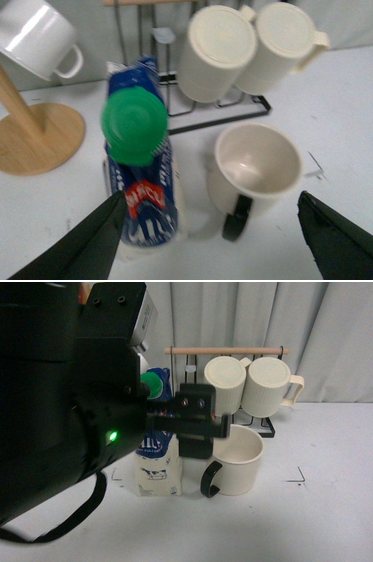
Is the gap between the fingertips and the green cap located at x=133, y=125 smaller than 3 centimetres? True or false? false
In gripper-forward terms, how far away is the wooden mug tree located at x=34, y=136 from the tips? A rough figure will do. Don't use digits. twenty centimetres
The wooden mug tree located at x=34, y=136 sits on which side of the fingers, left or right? left
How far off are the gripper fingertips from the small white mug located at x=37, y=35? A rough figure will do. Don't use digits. twenty-four centimetres
